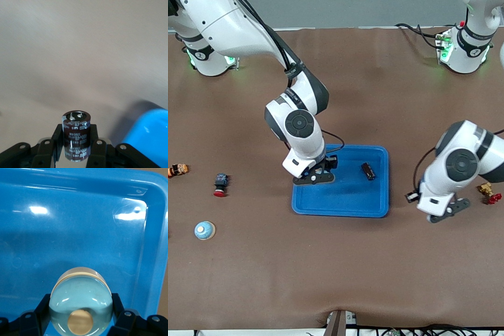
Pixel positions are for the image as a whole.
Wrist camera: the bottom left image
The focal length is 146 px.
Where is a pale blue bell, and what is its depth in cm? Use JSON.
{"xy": [80, 300], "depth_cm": 11.5}
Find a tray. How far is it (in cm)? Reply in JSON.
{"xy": [157, 230], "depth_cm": 17.1}
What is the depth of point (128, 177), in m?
0.16
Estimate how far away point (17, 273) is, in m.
0.21
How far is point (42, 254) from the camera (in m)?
0.21
